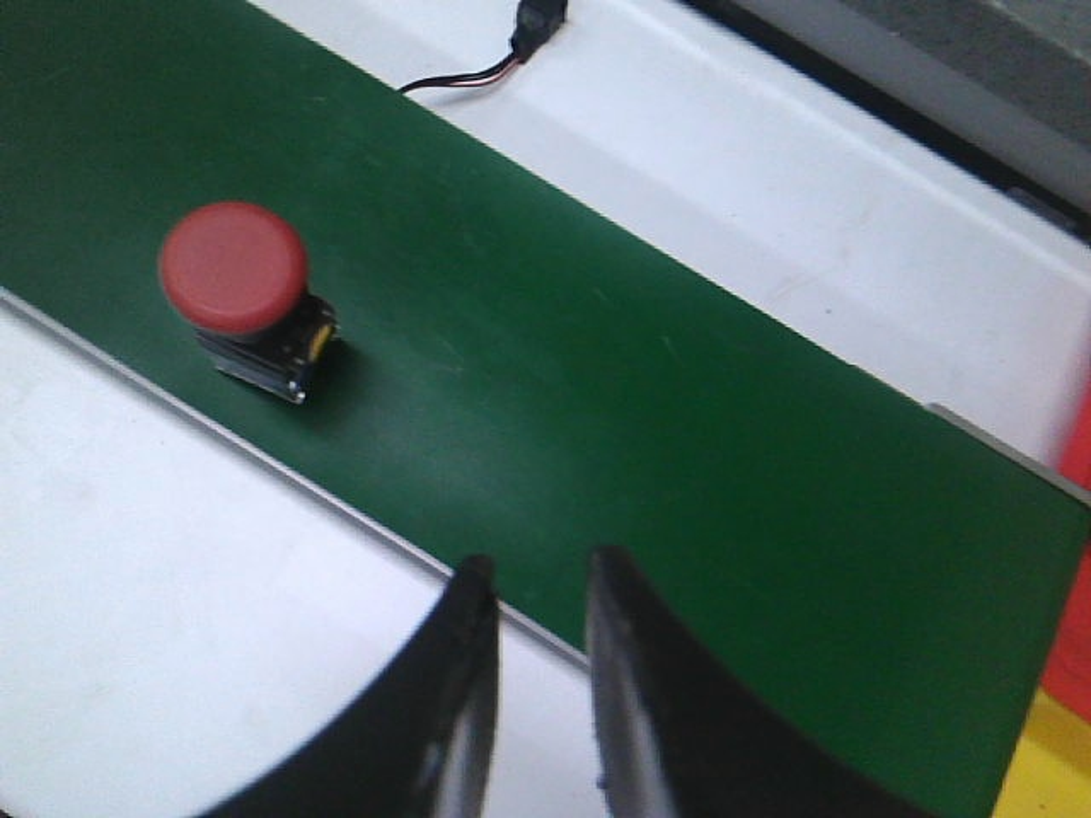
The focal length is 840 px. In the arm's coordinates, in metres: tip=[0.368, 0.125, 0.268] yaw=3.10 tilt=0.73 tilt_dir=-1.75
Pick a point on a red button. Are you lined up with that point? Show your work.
Red button: at (232, 259)
Going straight down, the gripper lands at: (496, 674)
Offset right in the image ≈ -0.075 m
Offset up in the image ≈ 0.101 m
Image right, in the arm's axes = (cos(yaw), sin(yaw)) = (cos(3.10), sin(3.10)) = (-0.999, 0.042)
Image up, in the arm's axes = (-sin(yaw), cos(yaw)) = (-0.042, -0.999)
Move = offset right * image right + offset up * image up = -0.075 * (-0.999, 0.042) + 0.101 * (-0.042, -0.999) = (0.071, -0.104) m
Goal = tip + move = (0.368, 0.125) + (0.071, -0.104) = (0.439, 0.021) m
Distance to move = sqrt(0.071^2 + (-0.104)^2) = 0.126 m
Lined up (within 0.02 m)? 0.126 >= 0.02, so no
